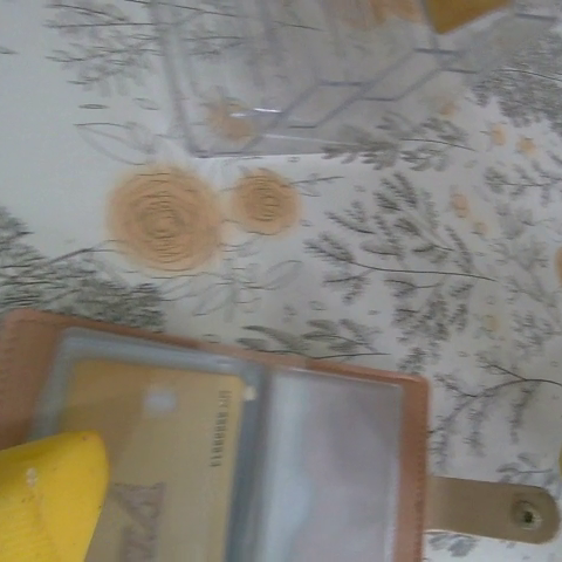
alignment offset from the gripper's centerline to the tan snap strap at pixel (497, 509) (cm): right by 6.8, then down by 9.2
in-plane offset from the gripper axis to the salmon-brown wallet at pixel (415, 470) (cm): right by 3.7, then down by 8.7
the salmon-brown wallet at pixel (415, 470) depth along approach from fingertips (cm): 7.2
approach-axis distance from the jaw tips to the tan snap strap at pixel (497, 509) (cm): 5.6
